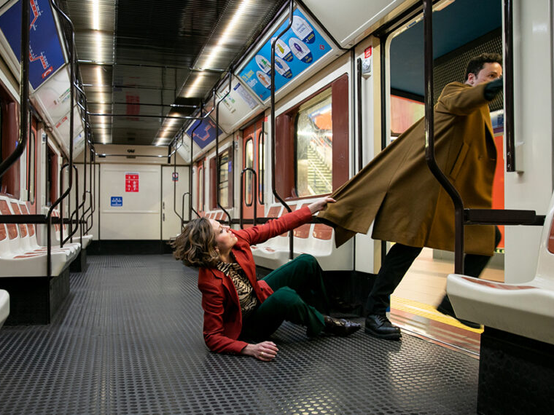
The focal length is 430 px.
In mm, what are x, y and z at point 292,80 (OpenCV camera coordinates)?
(158, -1334, 4536)

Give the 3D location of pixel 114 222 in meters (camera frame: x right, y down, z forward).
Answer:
(-3.92, 0.36, 10.11)

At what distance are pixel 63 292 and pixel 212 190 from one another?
6.19 metres

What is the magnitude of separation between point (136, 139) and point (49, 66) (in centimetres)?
590

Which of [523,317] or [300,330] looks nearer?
[523,317]

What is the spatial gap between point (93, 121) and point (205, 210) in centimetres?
320

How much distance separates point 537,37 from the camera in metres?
1.98

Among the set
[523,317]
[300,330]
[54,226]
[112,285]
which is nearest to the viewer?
[523,317]

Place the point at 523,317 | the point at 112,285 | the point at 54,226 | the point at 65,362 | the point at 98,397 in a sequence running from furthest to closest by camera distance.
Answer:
the point at 54,226
the point at 112,285
the point at 65,362
the point at 98,397
the point at 523,317

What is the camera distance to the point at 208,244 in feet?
7.09

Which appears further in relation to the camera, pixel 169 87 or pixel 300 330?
pixel 169 87

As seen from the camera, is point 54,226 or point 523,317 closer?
point 523,317

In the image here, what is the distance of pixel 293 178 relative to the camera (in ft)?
16.9

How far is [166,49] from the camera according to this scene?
4.80 m

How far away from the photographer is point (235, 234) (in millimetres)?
2397

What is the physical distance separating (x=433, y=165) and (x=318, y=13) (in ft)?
7.38

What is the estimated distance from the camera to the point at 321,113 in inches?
183

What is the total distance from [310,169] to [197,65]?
1.99 m

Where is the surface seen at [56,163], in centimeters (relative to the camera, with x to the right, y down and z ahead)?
(-425, -85, 797)

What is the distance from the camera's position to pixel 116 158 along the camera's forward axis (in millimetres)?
10281

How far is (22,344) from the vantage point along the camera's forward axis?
7.38 ft

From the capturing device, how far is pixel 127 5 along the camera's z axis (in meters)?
3.77

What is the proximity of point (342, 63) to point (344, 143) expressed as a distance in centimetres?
70
